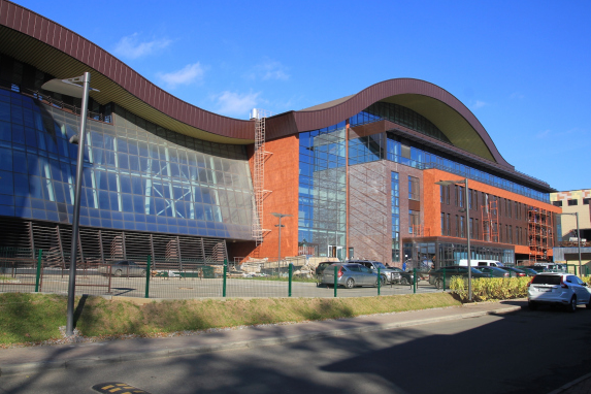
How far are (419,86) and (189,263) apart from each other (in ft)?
153

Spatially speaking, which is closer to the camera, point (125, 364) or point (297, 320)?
point (125, 364)

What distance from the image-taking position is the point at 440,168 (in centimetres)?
5651

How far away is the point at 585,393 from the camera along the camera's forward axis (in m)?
7.23

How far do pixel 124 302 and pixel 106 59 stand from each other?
30.8 m

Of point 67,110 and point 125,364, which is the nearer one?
point 125,364

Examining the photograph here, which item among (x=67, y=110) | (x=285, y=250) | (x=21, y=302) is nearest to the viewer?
(x=21, y=302)

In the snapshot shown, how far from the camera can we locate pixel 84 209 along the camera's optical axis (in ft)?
116

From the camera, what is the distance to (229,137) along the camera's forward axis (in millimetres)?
47918

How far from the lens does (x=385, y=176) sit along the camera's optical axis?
48726 millimetres

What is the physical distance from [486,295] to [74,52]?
33.4 m

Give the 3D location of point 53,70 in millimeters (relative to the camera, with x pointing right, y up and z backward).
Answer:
(-19565, 10196, -37931)

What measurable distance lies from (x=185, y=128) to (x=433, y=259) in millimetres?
28335

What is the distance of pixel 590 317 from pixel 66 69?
38.7 meters

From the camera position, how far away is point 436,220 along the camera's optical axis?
51.5m

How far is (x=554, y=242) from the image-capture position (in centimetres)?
7808

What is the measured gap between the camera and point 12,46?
34931 mm

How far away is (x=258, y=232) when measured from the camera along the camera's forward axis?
47087 millimetres

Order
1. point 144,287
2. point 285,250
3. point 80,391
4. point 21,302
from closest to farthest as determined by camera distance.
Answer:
point 80,391, point 21,302, point 144,287, point 285,250

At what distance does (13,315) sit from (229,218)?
115ft

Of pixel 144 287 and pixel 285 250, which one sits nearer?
pixel 144 287

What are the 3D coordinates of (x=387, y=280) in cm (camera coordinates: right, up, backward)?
(603, -546, -3092)

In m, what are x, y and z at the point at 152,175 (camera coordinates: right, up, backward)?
(-12.70, 1.87, -41.55)
